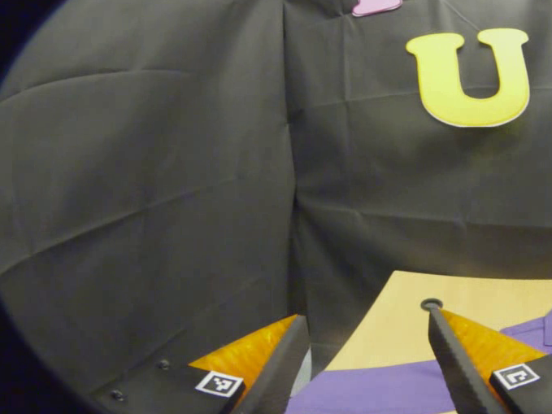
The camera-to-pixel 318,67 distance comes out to 82.1 cm.
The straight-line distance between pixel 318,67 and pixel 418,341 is 101.1 cm.
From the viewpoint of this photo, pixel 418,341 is 44.0 cm away.
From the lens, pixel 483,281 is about 54.2 cm away.
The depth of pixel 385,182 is 73.3 cm.
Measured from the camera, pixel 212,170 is 79.0 cm away.
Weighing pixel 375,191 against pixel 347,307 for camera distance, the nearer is pixel 375,191.
